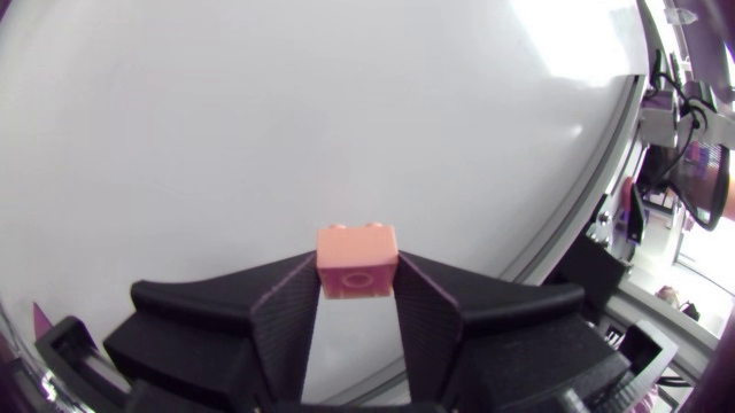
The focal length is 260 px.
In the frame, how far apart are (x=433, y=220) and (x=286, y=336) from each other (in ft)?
0.421

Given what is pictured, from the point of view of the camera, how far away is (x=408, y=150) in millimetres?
154

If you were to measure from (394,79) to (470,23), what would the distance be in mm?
79

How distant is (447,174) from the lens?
0.534ft

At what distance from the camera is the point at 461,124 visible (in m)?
0.158

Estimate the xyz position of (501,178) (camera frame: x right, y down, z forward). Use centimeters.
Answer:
(10.8, -0.7, 17.4)

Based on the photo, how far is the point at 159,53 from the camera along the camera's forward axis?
10.9 centimetres

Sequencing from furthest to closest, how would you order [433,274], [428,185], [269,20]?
[428,185] > [269,20] > [433,274]

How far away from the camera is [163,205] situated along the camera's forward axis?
129 mm

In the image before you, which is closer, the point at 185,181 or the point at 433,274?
the point at 433,274

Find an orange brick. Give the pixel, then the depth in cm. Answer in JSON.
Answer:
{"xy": [357, 263], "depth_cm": 9.7}

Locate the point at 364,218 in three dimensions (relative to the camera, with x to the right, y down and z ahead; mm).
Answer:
(5, 19, 157)

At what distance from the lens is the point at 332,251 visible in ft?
0.326

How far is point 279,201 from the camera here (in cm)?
14.4

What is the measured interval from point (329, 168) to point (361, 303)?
3.80 inches

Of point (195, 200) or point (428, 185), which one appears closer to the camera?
point (195, 200)

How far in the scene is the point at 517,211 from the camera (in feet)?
0.605

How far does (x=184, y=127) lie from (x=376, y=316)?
17.9 cm
